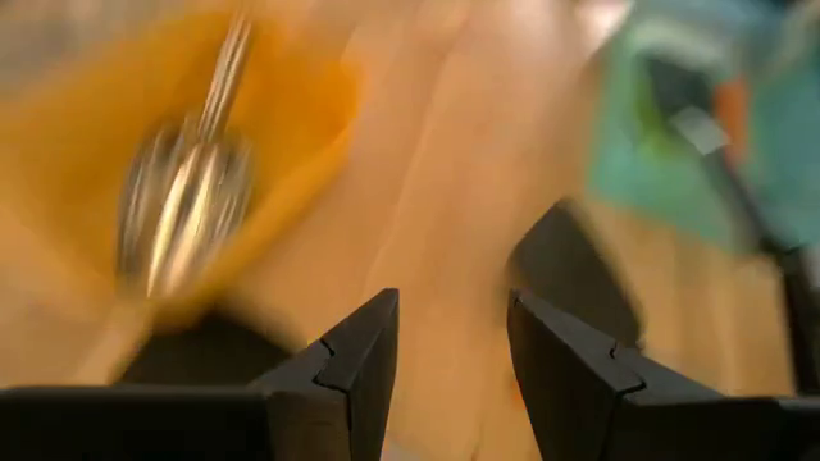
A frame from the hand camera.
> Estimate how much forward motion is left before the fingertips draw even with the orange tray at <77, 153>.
16.9 cm
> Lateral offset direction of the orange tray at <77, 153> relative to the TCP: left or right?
left
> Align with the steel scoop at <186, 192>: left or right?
left
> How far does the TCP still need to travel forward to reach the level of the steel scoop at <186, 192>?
16.1 cm
